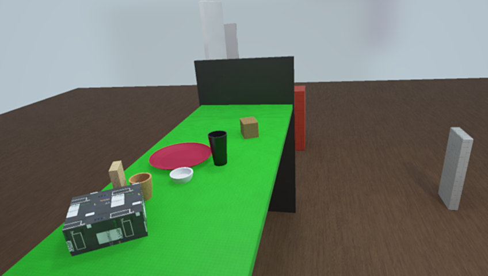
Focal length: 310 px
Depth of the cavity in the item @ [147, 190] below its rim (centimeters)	6.3
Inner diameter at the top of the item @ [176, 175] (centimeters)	6.5
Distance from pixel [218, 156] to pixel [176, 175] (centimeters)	15.3
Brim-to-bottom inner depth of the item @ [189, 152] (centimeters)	1.7
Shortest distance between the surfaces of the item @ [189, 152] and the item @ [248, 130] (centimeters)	16.5
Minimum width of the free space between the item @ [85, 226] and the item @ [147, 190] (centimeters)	1.0
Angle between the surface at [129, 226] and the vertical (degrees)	0
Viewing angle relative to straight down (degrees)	68
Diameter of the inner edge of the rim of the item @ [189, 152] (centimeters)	22.4
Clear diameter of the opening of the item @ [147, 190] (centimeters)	5.5
